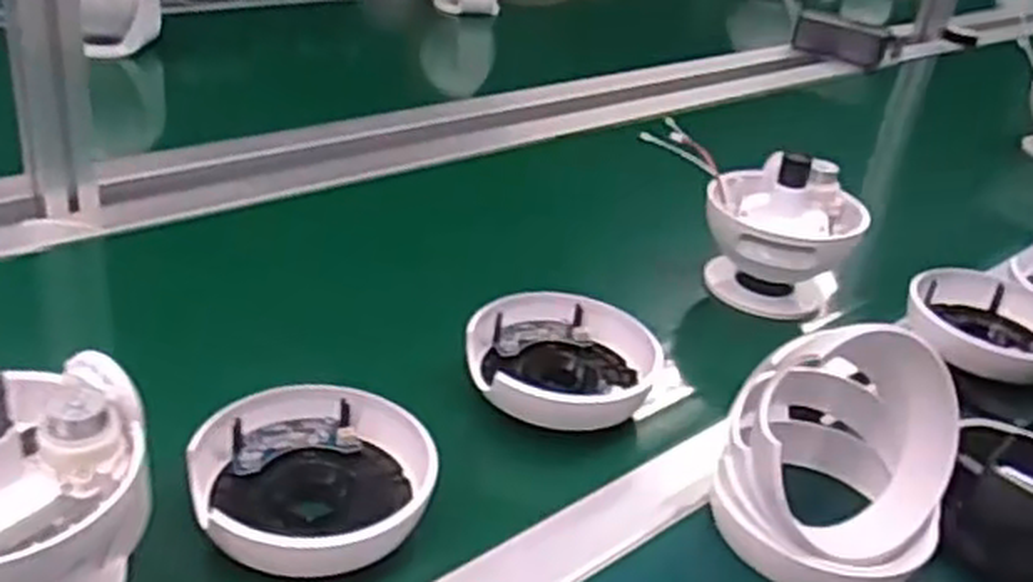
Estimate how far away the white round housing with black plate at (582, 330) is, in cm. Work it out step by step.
Endpoints: (466, 361), (664, 361)
Physical size ≈ 12.5 cm
Size in the image = 664 − 466 = 198 px
Focal length ≈ 960 px
Depth = focal length × physical size / size in the image = 960 × 12.5 / 198 = 60.6 cm
